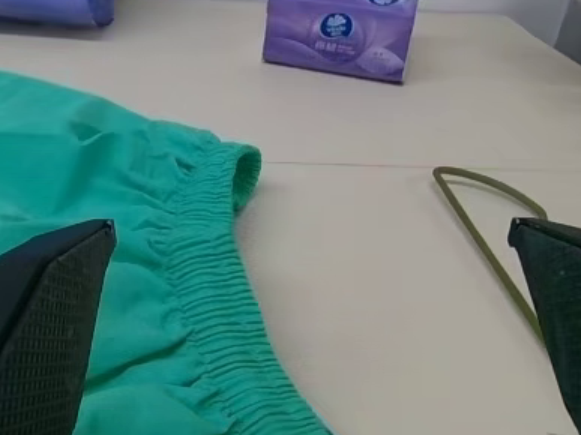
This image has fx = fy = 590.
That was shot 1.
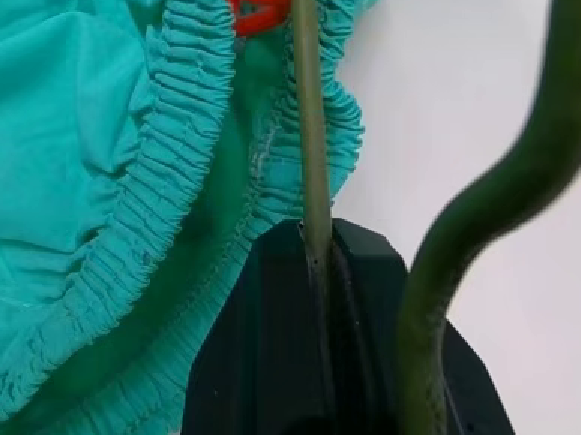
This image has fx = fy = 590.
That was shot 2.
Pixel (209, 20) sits 10 cm from the camera.
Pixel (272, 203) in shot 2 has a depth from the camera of 11 cm.
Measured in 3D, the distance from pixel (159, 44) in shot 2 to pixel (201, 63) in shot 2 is 1 cm.
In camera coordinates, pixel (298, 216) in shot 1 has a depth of 29 cm.
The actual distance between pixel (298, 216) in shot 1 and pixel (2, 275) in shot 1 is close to 22 cm.
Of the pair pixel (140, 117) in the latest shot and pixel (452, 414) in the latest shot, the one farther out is pixel (140, 117) in the latest shot.
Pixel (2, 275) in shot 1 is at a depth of 7 cm.
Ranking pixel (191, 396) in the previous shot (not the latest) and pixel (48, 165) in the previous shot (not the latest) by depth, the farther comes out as pixel (48, 165) in the previous shot (not the latest).
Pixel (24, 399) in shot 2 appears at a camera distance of 9 cm.
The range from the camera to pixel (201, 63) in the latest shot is 10 cm.
